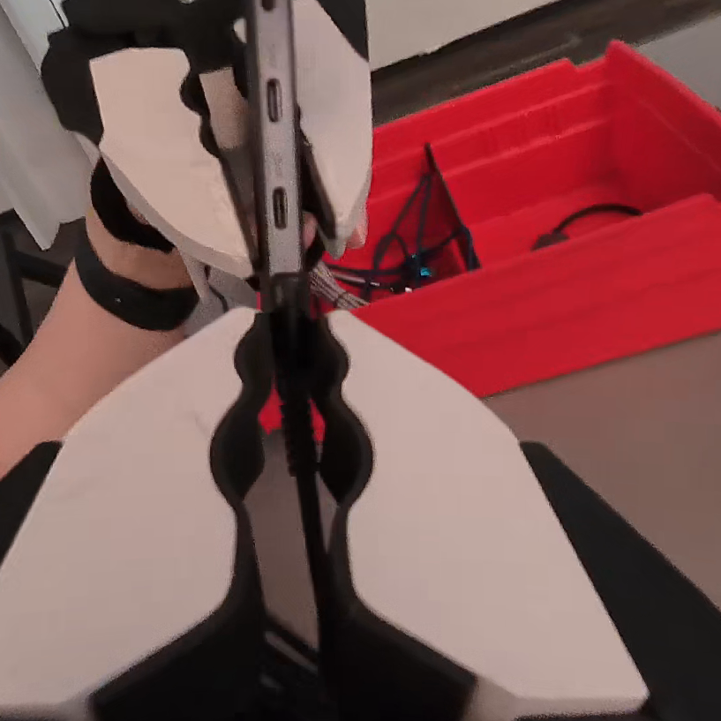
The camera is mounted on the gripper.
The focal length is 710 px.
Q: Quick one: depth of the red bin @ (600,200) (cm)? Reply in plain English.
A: Approximately 55.7 cm.
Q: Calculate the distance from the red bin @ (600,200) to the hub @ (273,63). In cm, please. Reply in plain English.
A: Estimated: 47.7 cm.
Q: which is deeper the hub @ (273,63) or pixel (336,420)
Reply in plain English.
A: It would be the hub @ (273,63).
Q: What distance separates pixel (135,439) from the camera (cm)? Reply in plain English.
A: Roughly 9.3 cm.
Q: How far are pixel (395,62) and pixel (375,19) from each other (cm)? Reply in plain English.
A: About 18.6 cm apart.
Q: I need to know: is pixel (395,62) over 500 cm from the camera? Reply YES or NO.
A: NO
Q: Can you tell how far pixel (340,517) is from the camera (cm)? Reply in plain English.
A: That's 8.4 cm.
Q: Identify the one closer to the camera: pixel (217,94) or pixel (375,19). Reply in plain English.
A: It's pixel (217,94).
